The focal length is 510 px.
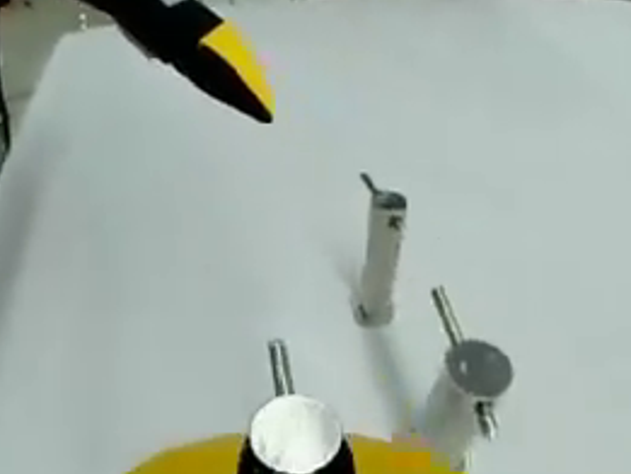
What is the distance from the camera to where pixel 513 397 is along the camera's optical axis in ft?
0.616

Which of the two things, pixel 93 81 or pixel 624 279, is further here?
pixel 93 81

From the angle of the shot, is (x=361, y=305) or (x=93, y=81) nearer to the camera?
(x=361, y=305)

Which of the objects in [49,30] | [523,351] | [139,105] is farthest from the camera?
[49,30]

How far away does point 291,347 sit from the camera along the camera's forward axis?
8.16 inches

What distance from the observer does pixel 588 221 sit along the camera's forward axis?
267 mm

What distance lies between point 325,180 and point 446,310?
0.159 meters

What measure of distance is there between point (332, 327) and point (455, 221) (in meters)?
0.096

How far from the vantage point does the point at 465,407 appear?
0.124 meters

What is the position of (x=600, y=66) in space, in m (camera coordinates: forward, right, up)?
(0.442, 0.292, 0.166)

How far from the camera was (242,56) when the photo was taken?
0.210 meters

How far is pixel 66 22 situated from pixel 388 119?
332.5 centimetres

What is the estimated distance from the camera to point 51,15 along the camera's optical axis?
10.040 feet

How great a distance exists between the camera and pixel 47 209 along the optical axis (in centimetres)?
27.2

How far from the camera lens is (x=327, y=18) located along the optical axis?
1.656ft

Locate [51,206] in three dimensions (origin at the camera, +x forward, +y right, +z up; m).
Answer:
(0.273, -0.154, 0.017)

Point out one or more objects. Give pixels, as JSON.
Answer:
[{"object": "thin cotter pin", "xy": [281, 368]}]

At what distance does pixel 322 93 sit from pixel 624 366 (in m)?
0.277
